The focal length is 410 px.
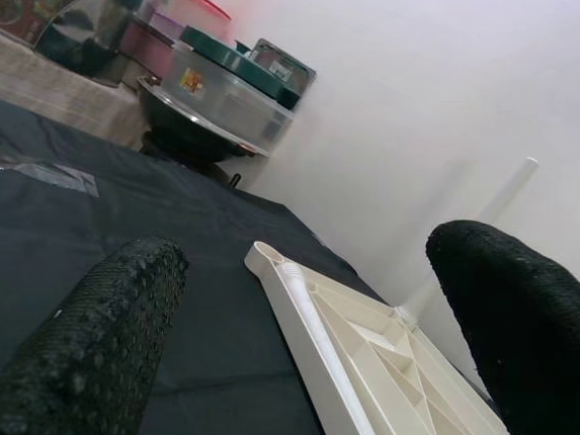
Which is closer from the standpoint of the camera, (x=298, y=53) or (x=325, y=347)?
(x=325, y=347)

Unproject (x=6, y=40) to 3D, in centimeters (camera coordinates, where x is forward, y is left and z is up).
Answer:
(98.1, 69.8, 43.6)

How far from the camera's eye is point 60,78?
107.6 centimetres

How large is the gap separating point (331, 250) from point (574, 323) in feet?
3.421

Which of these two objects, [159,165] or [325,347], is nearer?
[325,347]

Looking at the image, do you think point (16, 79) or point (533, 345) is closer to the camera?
point (533, 345)

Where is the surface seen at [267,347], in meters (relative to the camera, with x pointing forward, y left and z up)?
(0.459, 0.025, -0.145)

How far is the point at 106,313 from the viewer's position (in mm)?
64

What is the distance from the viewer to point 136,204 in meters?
0.582

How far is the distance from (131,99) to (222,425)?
1122 millimetres

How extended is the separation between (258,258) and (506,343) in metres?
0.565

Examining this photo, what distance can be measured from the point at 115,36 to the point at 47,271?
1.068 m

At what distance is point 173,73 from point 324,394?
100.5 centimetres

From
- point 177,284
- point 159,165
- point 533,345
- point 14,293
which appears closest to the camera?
point 533,345

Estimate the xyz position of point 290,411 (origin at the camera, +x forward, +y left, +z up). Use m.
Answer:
(0.384, 0.000, -0.181)

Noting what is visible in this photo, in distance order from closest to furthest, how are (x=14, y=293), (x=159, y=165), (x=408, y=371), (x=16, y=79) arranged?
(x=14, y=293)
(x=408, y=371)
(x=159, y=165)
(x=16, y=79)

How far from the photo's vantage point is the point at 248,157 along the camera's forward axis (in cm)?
125.3

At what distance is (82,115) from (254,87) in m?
0.508

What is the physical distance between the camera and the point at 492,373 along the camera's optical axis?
0.267 feet

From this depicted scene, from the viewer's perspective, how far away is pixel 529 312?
0.230 feet

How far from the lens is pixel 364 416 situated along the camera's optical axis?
0.400m

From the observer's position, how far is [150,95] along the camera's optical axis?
103.4 cm

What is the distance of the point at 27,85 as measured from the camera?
1.041m
